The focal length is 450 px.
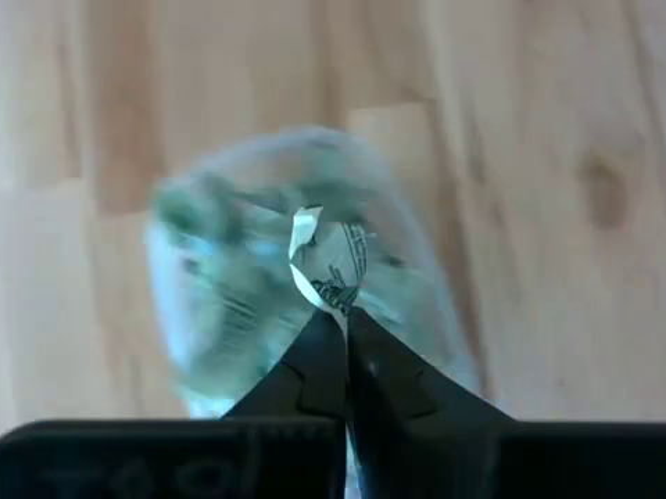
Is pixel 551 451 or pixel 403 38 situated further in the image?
pixel 403 38

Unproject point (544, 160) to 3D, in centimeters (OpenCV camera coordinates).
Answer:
(9.5, -4.0, 20.9)

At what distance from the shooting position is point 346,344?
0.086 meters

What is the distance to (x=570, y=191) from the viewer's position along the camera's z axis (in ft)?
0.681

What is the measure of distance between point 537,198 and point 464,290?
5.3 centimetres

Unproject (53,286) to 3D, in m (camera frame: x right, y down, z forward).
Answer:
(-0.136, 0.018, 0.208)

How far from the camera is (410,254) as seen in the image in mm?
179

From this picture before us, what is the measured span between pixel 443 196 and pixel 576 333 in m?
0.084

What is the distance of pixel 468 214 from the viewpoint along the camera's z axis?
0.681ft

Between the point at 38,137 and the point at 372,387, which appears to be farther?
the point at 38,137

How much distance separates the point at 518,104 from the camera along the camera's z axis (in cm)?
21.1

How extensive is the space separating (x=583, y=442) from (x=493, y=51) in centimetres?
21.3

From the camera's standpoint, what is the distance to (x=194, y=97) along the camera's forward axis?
213 mm

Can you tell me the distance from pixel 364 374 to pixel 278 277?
0.290 feet

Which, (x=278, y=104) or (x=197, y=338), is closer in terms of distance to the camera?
(x=197, y=338)

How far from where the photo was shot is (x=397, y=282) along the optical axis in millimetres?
173

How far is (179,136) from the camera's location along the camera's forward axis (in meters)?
0.212
